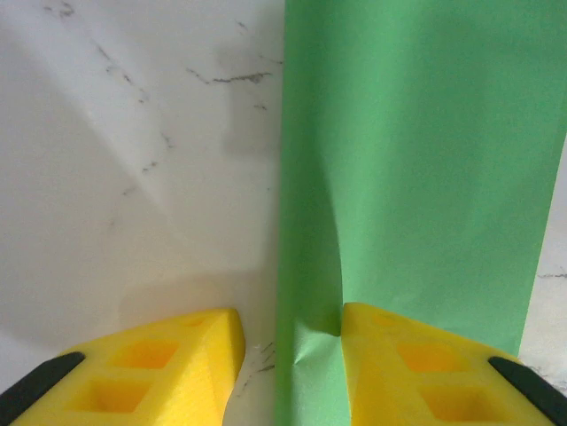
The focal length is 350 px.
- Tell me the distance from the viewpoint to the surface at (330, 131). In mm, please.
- Its depth is about 84 millimeters.
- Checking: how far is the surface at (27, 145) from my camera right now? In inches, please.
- Estimated at 2.6 inches.
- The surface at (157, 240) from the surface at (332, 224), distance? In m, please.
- ~0.043 meters
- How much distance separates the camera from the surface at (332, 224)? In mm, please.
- I'd estimate 90 millimeters.
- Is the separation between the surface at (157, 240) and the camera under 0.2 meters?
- yes
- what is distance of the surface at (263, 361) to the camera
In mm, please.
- The camera is 94 millimeters from the surface at (263, 361).
